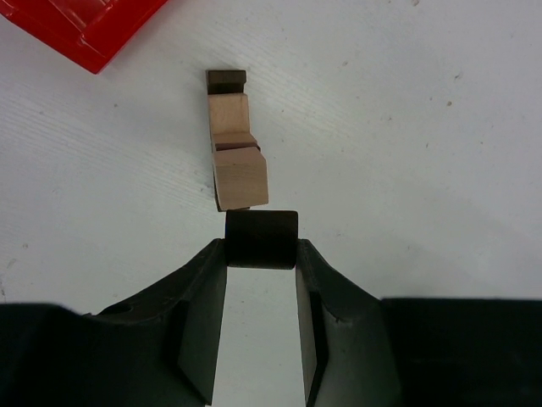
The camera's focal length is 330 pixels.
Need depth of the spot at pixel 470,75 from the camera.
About 34.7 cm from the camera.
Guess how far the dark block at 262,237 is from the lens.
The dark block at 262,237 sits about 14.9 cm away.
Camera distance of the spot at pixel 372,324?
Estimated at 4.0 cm.
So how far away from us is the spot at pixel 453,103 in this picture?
It's about 35.6 cm away.
